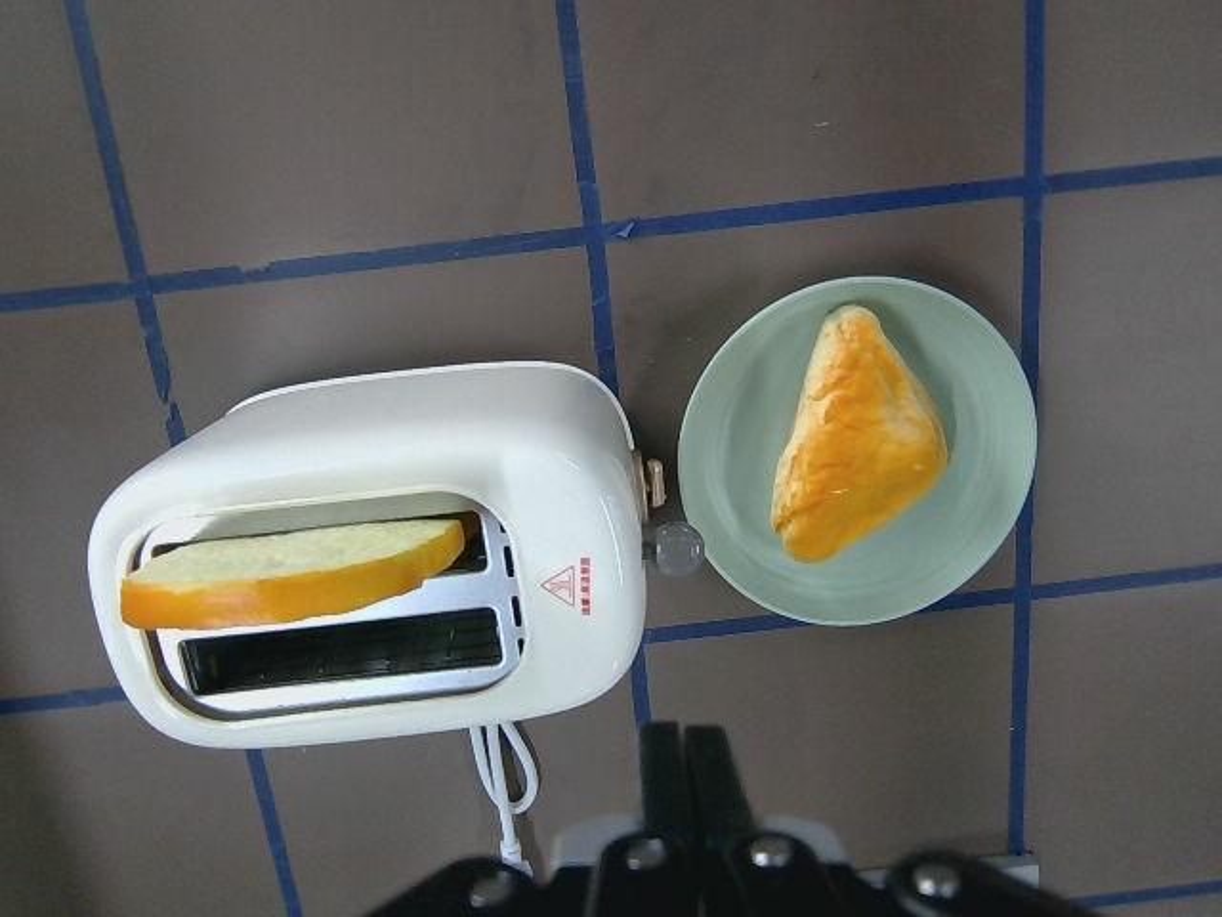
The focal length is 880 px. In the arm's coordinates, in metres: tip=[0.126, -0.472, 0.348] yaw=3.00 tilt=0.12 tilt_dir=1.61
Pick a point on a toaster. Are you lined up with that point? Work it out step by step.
Toaster: at (516, 449)
Where the gripper would land: (634, 494)
Error right in the image ≈ -0.046 m
Error up in the image ≈ 0.023 m
Image right, in the arm's axes = (cos(yaw), sin(yaw)) = (cos(3.00), sin(3.00)) = (-0.990, 0.141)
Image up, in the arm's axes = (-sin(yaw), cos(yaw)) = (-0.141, -0.990)
Move = error right × image right + error up × image up = -0.046 × (-0.990, 0.141) + 0.023 × (-0.141, -0.990) = (0.042, -0.029) m
Goal = tip + move = (0.126, -0.472) + (0.042, -0.029) = (0.168, -0.501) m
Distance to move = √(0.042² + (-0.029)²) = 0.051 m
Lined up (within 0.02 m)? 0.051 ≥ 0.02, so no
